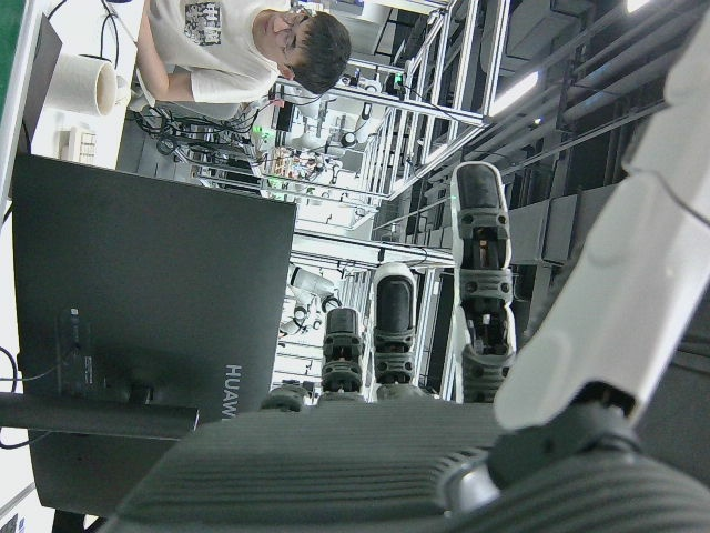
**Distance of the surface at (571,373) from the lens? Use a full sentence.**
The surface at (571,373) appears at a camera distance of 7.4 cm.

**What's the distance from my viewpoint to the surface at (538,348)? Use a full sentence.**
The distance from the camera to the surface at (538,348) is 8.0 cm.

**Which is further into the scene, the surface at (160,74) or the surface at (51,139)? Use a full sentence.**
Looking at the surface at (160,74) and the surface at (51,139), the one further back is the surface at (160,74).

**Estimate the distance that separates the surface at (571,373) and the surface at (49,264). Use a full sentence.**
The direct distance between the surface at (571,373) and the surface at (49,264) works out to 65.9 cm.

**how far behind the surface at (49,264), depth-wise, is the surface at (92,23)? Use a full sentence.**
Measured from the camera, the surface at (92,23) sits behind the surface at (49,264) by 30.6 cm.

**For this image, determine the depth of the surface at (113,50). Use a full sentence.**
In this image, the depth of the surface at (113,50) is roughly 101.8 cm.

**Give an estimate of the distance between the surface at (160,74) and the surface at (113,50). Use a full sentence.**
The distance separating the surface at (160,74) and the surface at (113,50) is roughly 56.7 cm.

